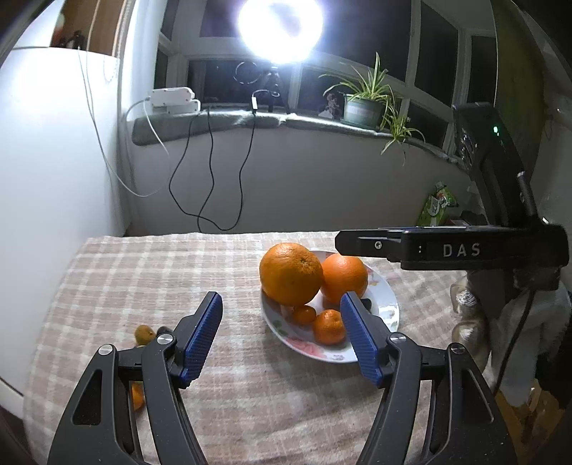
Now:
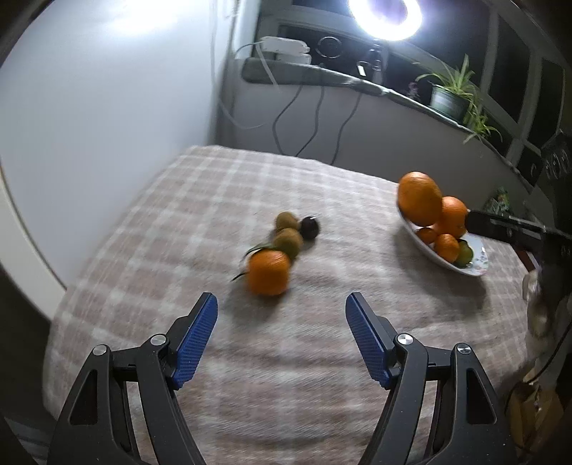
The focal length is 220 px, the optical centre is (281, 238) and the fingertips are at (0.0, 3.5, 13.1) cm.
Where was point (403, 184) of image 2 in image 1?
[261, 266]
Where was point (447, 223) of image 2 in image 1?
[333, 292]
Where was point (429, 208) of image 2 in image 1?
[294, 292]
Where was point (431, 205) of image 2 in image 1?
[295, 288]
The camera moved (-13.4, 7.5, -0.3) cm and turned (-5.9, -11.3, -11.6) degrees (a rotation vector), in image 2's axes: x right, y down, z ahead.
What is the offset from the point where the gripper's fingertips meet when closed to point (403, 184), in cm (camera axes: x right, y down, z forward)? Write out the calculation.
In image 1: (261, 266)
Lens distortion: too large to triangulate
Depth ~ 24.6 cm
Right of the camera ~ 15.6 cm
Down from the camera ~ -6.9 cm
From the fingertips = (right, down, depth) - fingertips = (15.6, -6.9, 24.6) - (0.0, 3.5, 13.1) = (15.6, -10.4, 11.5) cm
Between the fingers? no
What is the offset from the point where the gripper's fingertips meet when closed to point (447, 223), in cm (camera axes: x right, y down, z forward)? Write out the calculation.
In image 1: (333, 292)
Lens distortion: too large to triangulate
Depth ~ 24.1 cm
Right of the camera ~ 23.0 cm
Down from the camera ~ -2.1 cm
From the fingertips = (right, down, depth) - fingertips = (23.0, -2.1, 24.1) - (0.0, 3.5, 13.1) = (23.0, -5.6, 11.0) cm
Between the fingers? no
